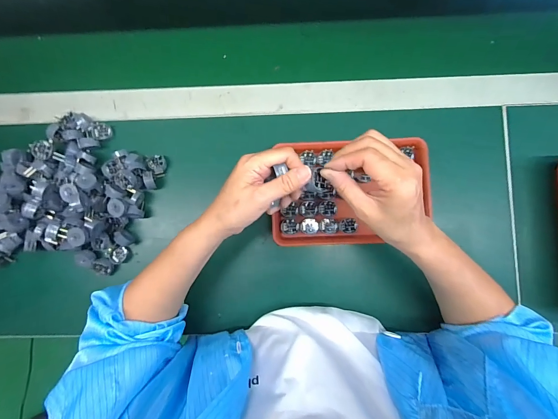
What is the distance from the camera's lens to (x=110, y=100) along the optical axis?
47.4 centimetres

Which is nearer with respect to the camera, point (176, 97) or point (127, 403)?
point (127, 403)

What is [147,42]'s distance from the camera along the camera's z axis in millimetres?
569

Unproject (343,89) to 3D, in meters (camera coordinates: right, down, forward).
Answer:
(0.104, -0.194, 0.467)

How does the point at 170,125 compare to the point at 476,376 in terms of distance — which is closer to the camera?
the point at 476,376

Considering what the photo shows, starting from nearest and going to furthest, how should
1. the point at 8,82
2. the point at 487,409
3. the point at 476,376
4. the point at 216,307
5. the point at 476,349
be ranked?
the point at 487,409, the point at 476,376, the point at 476,349, the point at 216,307, the point at 8,82

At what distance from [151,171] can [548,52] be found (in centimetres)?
88.7

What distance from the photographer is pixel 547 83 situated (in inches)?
19.07

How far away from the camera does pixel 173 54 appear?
1.963ft

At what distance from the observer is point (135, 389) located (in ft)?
0.926

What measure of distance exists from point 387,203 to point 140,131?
41.1 centimetres

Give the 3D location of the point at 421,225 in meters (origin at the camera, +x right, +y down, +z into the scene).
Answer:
(0.145, 0.016, 0.292)

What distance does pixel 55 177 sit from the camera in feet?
1.457

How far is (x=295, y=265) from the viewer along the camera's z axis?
44.7 cm

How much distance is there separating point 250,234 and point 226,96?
0.232 metres

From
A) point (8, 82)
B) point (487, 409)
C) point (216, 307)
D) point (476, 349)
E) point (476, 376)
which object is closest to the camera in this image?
point (487, 409)

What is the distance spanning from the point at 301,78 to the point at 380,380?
588 millimetres

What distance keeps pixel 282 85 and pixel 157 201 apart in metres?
0.282

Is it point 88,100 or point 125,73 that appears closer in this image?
point 88,100

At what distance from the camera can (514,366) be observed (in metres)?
0.267

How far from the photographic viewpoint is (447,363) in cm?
30.8

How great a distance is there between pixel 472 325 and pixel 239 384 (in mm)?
274

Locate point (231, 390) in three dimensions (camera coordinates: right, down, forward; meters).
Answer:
(-0.043, 0.163, 0.260)
